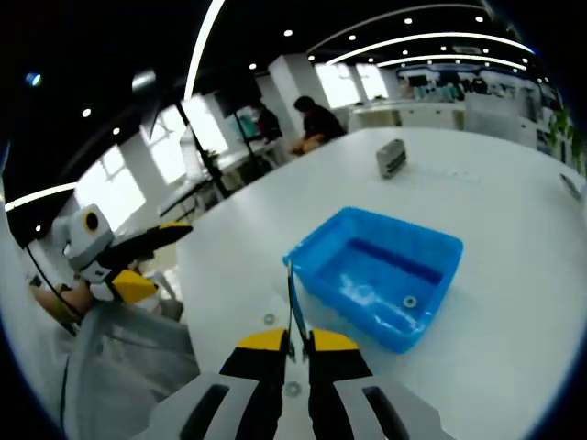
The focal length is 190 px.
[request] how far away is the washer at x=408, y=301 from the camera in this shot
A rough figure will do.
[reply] 0.17 metres
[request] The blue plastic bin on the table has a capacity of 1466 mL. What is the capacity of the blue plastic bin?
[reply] The blue plastic bin has a capacity of 1466 mL.
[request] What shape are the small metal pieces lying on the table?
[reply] Round, like rings
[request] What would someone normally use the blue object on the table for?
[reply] It is normally used for holding or sorting small items.
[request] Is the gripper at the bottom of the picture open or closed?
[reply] Closed or nearly closed
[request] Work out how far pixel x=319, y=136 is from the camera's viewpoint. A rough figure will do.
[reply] 1.83 metres
